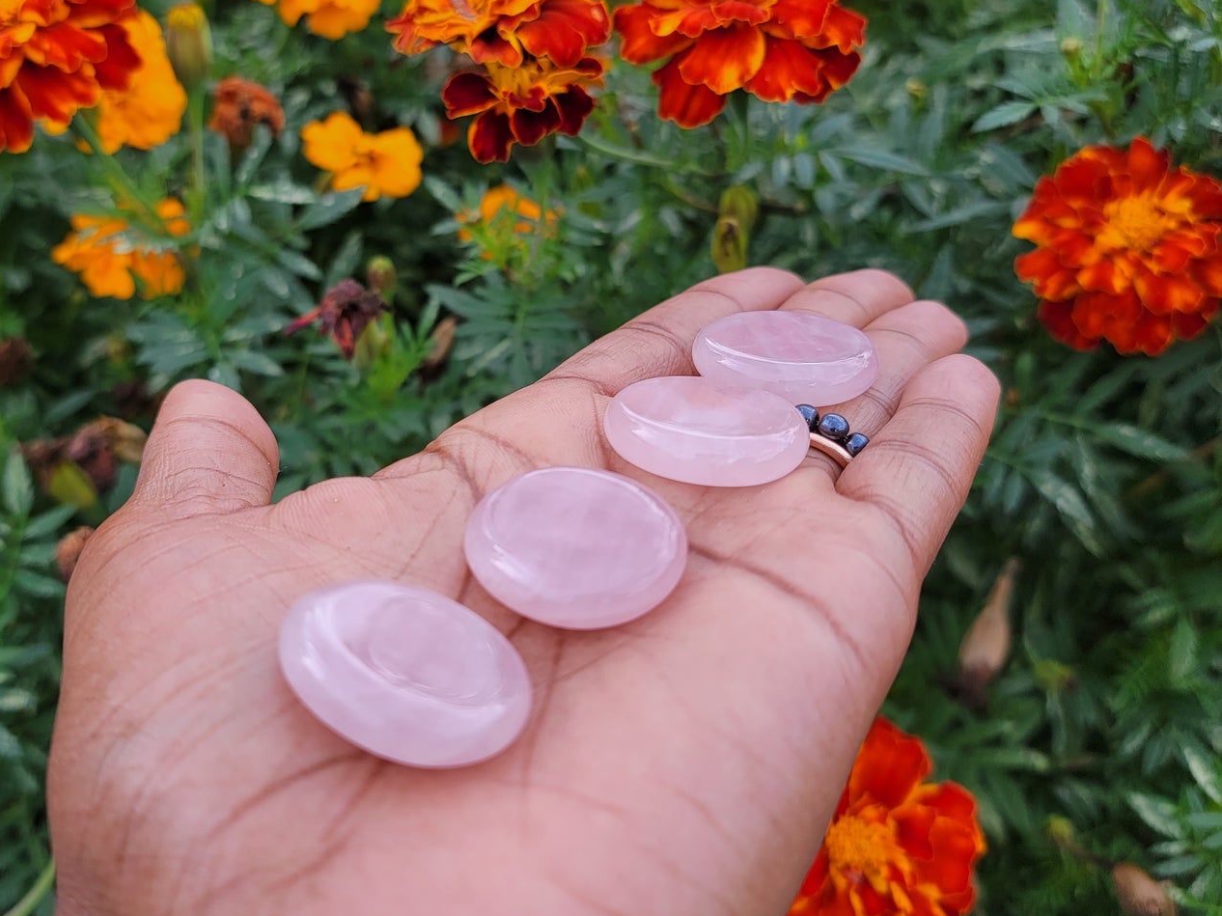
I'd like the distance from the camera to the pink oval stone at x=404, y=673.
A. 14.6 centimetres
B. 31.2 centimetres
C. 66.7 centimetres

A. 14.6 centimetres

